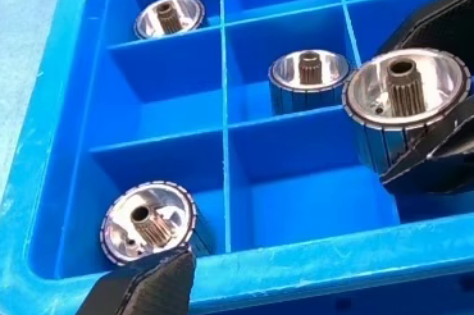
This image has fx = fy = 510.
Moving the metal roller away from the photo's centre by pushing: which side is the pusher on, right or left? Answer: left
With x growing to the right, is centre_x minus the metal roller's x greater than zero? Answer: no
